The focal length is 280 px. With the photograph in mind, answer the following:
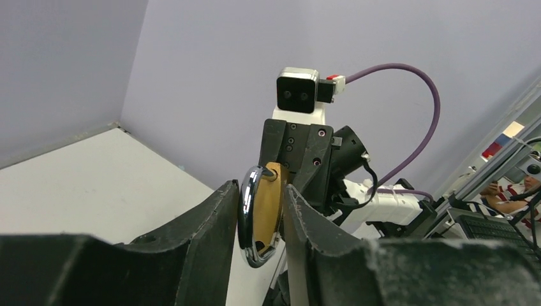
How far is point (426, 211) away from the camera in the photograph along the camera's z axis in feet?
1.621

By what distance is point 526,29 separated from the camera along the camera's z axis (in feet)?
2.043

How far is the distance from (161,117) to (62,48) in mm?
347

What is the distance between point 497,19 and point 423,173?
411 mm

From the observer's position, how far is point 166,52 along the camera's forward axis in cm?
85.6

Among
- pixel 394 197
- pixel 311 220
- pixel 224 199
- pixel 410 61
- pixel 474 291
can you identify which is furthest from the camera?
pixel 410 61

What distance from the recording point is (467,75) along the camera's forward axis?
68.4 centimetres

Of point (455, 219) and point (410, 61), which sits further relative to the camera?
point (410, 61)

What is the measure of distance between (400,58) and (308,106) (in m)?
0.547

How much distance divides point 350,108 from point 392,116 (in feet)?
0.382

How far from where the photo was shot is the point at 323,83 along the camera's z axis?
0.286 meters

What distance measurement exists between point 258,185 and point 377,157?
29.16 inches

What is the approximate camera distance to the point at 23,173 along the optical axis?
0.665 m

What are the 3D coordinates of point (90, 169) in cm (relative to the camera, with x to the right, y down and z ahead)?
(-49.9, 3.6, 76.4)

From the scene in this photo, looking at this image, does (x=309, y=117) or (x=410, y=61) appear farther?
(x=410, y=61)

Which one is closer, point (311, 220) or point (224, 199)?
point (311, 220)

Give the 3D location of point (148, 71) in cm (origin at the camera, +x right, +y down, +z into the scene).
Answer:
(-39.1, -27.8, 89.6)

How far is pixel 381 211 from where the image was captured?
0.464 metres

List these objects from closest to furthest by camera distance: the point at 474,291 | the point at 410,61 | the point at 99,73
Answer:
the point at 474,291
the point at 410,61
the point at 99,73

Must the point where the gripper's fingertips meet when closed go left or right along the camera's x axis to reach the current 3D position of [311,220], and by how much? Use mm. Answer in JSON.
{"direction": "right", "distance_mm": 19}

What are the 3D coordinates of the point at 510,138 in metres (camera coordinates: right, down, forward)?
(0.599, -0.044, 0.675)

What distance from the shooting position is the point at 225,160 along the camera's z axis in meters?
0.946

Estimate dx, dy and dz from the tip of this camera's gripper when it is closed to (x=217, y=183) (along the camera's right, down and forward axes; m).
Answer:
(-0.177, 0.081, 0.839)

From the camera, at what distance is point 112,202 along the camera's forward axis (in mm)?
715

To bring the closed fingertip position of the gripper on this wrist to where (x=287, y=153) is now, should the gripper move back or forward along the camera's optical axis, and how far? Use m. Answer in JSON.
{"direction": "forward", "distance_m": 0.127}

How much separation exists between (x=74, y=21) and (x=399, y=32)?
78.5 centimetres

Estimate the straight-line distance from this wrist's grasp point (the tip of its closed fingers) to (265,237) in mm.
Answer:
44
